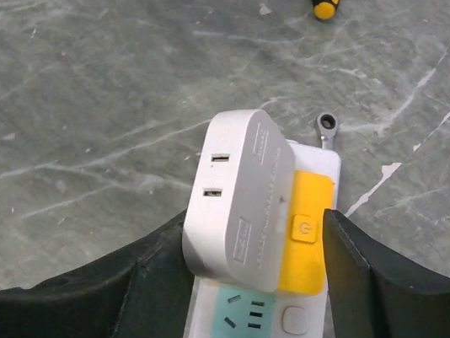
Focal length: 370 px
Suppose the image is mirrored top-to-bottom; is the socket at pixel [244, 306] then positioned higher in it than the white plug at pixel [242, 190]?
yes

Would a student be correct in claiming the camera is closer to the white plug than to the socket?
yes

